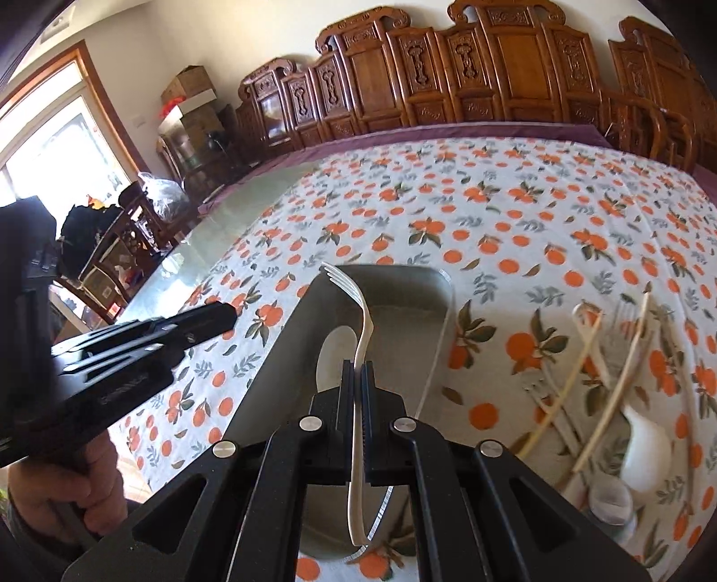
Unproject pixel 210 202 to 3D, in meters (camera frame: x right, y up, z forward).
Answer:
(-0.827, 0.564, 1.335)

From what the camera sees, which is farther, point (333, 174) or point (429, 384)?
point (333, 174)

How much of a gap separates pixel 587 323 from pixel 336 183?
0.50m

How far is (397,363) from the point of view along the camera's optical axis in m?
0.22

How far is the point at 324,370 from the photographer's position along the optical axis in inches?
8.40

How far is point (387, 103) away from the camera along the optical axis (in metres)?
1.06

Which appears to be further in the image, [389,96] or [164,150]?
[164,150]

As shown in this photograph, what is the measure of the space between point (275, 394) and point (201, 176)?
1765 mm

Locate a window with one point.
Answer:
(49,148)

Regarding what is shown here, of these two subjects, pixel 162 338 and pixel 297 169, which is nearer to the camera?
pixel 162 338

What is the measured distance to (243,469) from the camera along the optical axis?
0.06m

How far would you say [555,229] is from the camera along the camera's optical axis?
252 mm

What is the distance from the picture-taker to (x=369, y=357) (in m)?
0.23

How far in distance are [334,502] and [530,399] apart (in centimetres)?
15.8

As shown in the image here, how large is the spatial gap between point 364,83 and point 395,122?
0.27 meters

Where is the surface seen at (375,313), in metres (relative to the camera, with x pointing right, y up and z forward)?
(0.017, -0.011, 0.262)

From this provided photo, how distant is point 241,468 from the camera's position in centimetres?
6.3

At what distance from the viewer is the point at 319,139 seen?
4.466ft
